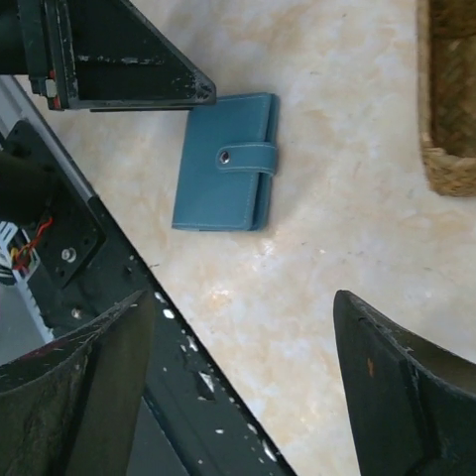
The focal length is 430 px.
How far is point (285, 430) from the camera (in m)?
0.282
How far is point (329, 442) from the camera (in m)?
0.267
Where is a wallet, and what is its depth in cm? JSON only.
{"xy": [229, 151], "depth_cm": 31.0}
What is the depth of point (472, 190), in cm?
22.3
